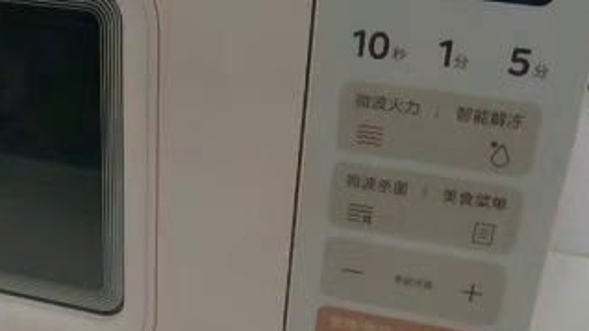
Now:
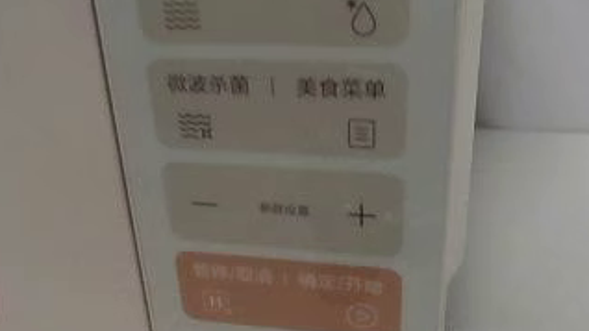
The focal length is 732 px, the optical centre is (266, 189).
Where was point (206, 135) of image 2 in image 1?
[366, 221]
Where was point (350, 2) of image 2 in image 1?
[493, 143]
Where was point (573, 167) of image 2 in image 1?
[580, 284]
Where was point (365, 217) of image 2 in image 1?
[474, 294]
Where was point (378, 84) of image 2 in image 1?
[502, 200]
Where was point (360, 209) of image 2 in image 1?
[471, 288]
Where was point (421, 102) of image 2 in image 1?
[530, 217]
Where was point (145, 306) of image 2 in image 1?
out of view
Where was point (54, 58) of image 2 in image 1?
[262, 151]
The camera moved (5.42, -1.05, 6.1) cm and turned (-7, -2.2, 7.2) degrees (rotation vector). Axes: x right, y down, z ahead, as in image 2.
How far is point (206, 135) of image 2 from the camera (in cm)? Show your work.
Match in image 1: (366, 221)
Lens distortion: small
Without the rotation = (366, 221) rotated by (7, 2.2, -7.2) degrees = (393, 117)
Parallax in x = 393 − 206 = 187 px
Pixels from centre = 393 − 266 = 127 px
Depth = (focal length × move right − pixels from centre × move ahead) / parallax = (732 × 5.42 − 127 × 6.1) / 187 = (3967.44 − 774.7) / 187 = 3192.74 / 187 = 17.1 cm
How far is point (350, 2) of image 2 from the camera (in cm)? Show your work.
Match in image 1: (493, 143)
Lens distortion: small
Without the rotation = (493, 143) rotated by (7, 2.2, -7.2) degrees = (515, 20)
Parallax in x = 515 − 350 = 165 px
Pixels from centre = 515 − 266 = 249 px
Depth = (focal length × move right − pixels from centre × move ahead) / parallax = (732 × 5.42 − 249 × 6.1) / 165 = (3967.44 − 1518.9) / 165 = 2448.54 / 165 = 14.8 cm
